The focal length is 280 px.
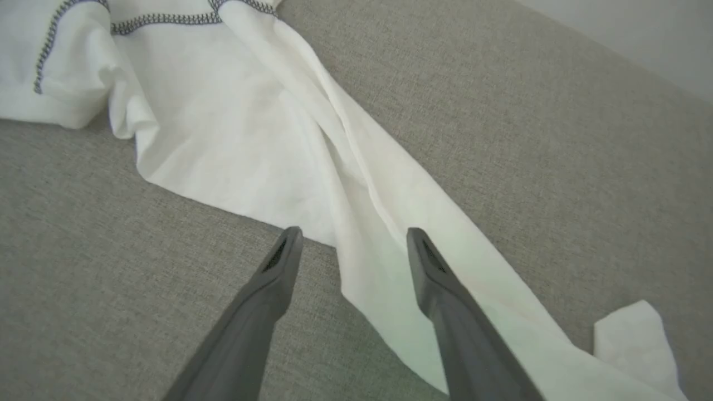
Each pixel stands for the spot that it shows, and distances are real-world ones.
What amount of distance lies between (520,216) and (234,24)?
0.646 ft

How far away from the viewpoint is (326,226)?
0.132m

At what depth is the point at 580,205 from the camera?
0.161 m

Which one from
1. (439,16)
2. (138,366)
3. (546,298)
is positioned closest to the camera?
(138,366)

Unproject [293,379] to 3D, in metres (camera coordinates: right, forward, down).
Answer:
(-0.026, 0.117, 0.077)

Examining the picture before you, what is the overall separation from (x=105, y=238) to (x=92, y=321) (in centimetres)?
3.6

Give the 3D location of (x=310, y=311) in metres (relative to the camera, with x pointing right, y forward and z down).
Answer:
(-0.019, 0.125, 0.051)

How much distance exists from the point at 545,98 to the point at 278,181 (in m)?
0.189

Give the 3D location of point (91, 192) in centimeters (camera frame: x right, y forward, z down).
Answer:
(-12.4, 12.7, -0.3)

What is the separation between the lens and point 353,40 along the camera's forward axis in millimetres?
178

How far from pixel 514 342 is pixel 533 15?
0.822 ft

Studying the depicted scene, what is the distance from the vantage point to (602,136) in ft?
0.608

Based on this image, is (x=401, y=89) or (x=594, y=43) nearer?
(x=401, y=89)

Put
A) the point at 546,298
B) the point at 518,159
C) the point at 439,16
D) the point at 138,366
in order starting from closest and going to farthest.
the point at 138,366 → the point at 546,298 → the point at 518,159 → the point at 439,16

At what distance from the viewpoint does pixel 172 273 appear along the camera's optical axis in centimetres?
12.2

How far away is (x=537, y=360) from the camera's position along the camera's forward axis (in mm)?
121

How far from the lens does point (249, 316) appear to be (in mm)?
70

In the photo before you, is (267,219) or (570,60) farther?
(570,60)

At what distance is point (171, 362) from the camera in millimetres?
114

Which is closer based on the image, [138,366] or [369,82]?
[138,366]

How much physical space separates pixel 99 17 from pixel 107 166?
7.6cm

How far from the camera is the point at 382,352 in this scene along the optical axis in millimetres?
124

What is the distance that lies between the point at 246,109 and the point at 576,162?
204 millimetres
